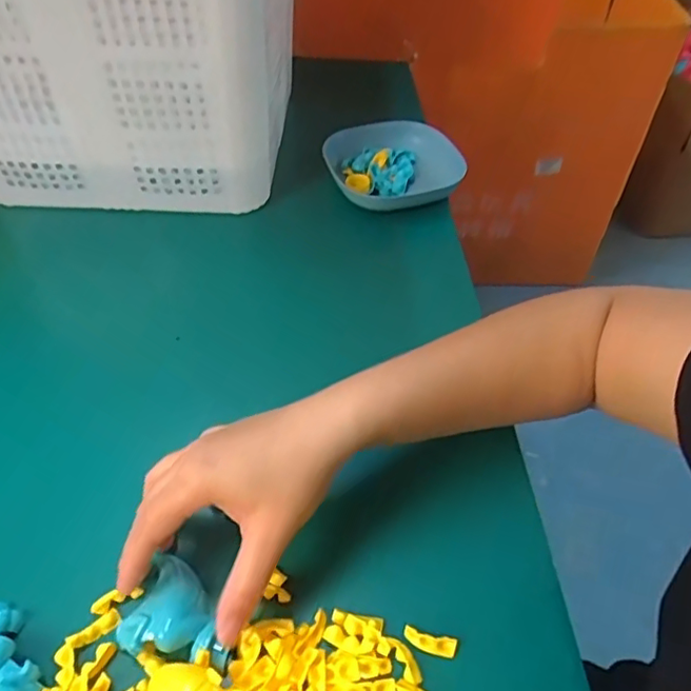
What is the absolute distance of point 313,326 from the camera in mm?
742

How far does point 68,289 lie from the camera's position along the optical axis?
0.699 m

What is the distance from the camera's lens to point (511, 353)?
0.393 meters

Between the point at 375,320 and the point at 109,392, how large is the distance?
35.8 cm

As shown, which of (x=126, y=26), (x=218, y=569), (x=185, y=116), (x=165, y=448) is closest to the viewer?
(x=218, y=569)

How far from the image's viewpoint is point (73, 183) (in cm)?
60.2

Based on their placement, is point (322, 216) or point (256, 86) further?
point (322, 216)

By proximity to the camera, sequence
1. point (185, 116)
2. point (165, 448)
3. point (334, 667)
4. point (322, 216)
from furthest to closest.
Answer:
point (165, 448), point (322, 216), point (185, 116), point (334, 667)

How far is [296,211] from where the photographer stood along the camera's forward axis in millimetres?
652

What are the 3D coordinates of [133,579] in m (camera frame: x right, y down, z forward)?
(-0.119, 0.132, 0.338)

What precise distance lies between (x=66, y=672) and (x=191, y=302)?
45.7 centimetres

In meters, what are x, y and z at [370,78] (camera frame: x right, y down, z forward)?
(0.035, -0.377, 0.850)

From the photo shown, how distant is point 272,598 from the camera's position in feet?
1.191

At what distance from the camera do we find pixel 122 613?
359 mm

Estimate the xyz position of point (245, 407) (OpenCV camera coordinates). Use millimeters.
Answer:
(-136, 84, 821)

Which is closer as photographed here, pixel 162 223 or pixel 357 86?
pixel 162 223

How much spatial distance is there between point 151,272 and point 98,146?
16.3 cm

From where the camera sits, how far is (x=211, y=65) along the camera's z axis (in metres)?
0.513

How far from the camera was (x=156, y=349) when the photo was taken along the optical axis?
0.757m

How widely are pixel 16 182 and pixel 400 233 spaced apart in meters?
0.392

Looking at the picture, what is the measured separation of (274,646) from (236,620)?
0.030m

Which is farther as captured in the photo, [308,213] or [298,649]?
[308,213]

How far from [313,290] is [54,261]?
29.3 centimetres
